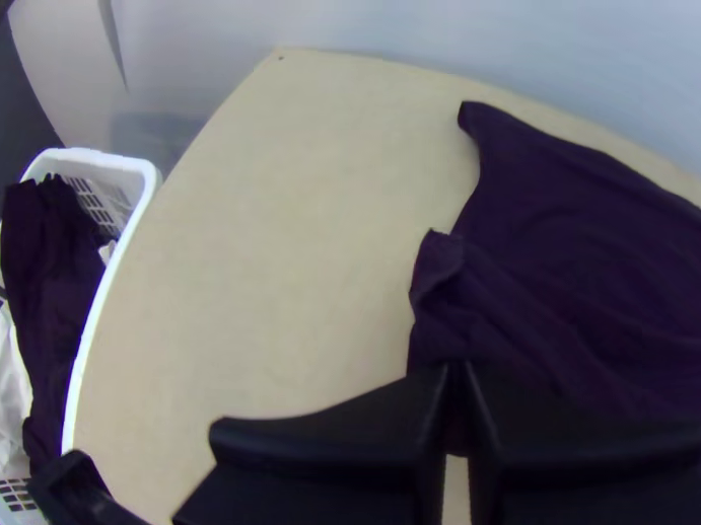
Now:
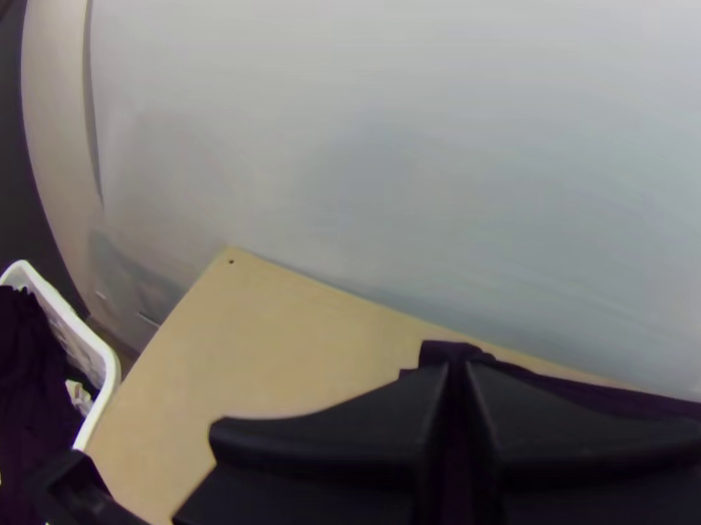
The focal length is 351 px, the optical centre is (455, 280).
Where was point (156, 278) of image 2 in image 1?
[191, 122]
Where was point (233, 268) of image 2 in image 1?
[282, 65]
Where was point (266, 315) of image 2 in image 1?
[325, 87]
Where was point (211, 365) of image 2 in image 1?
[269, 134]
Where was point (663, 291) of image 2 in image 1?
out of view
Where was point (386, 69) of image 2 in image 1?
out of view
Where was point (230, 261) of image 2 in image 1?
[279, 58]
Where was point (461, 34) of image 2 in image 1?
out of view
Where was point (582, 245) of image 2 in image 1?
[638, 12]
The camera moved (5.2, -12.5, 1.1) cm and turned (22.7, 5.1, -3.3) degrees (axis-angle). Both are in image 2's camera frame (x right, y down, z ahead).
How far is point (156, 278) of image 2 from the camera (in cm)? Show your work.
Match in image 1: (191, 122)
Lens distortion: too large to triangulate
Depth ≈ 48.8 cm
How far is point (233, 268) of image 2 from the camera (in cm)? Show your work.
Match in image 1: (282, 65)
Lens distortion: too large to triangulate
Depth ≈ 39.1 cm
